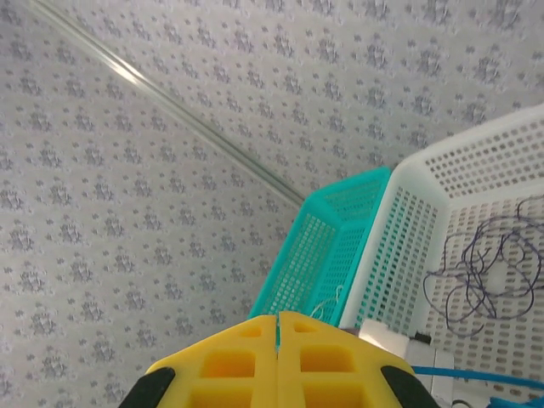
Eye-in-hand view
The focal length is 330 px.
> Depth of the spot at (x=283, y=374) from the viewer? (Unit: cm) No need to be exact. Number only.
6
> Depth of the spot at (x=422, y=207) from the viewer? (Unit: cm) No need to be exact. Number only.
53
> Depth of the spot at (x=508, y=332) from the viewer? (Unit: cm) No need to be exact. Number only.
36
